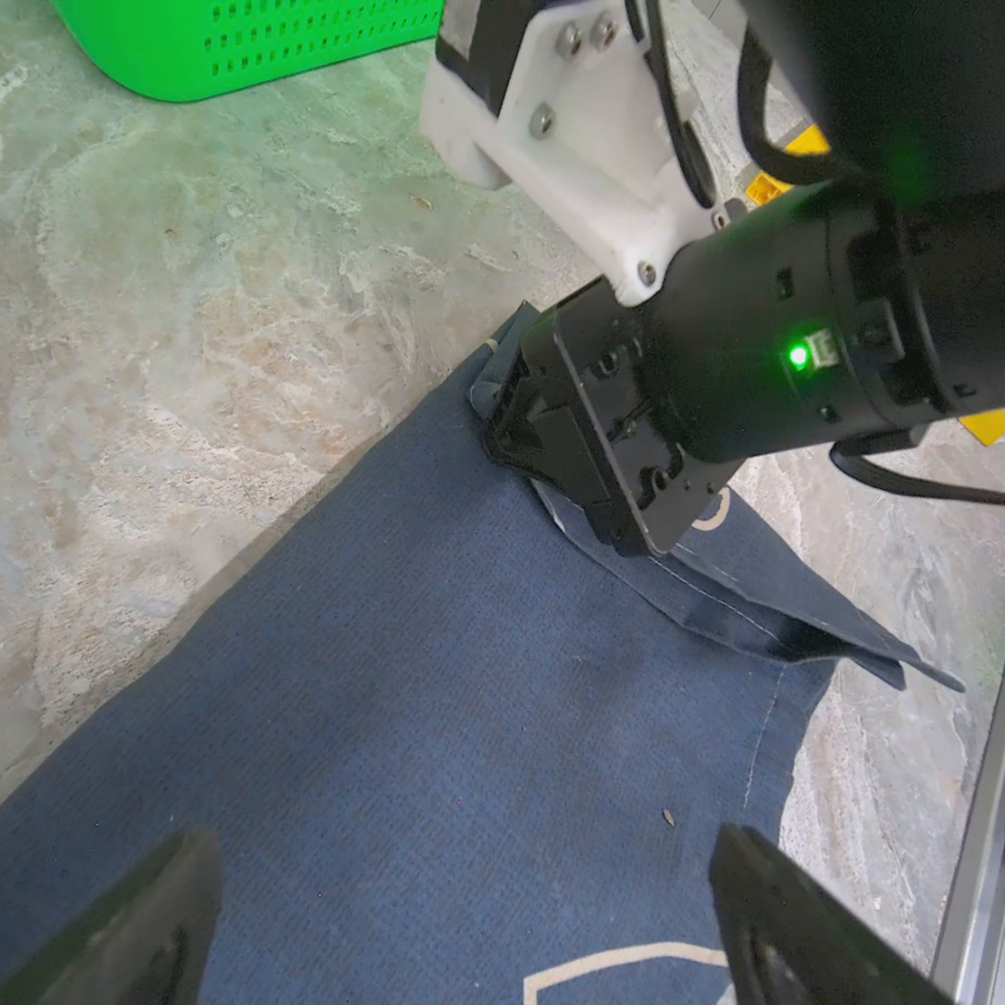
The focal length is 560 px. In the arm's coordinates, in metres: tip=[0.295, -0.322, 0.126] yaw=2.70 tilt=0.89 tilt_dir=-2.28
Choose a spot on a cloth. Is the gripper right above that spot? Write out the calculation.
Cloth: pixel (466, 720)
Going straight down, the gripper lands at: (377, 795)
Error right in the image ≈ 0.032 m
Error up in the image ≈ 0.023 m
Image right, in the arm's axes = (cos(yaw), sin(yaw)) = (cos(2.70), sin(2.70)) = (-0.904, 0.427)
Image up, in the arm's axes = (-sin(yaw), cos(yaw)) = (-0.427, -0.904)
Move = error right * image right + error up * image up = 0.032 * (-0.904, 0.427) + 0.023 * (-0.427, -0.904) = (-0.039, -0.007) m
Target = tip + move = (0.295, -0.322) + (-0.039, -0.007) = (0.256, -0.329) m
Length of the move = sqrt((-0.039)^2 + (-0.007)^2) = 0.040 m
Lined up (within 0.02 m)? 0.040 >= 0.02, so no
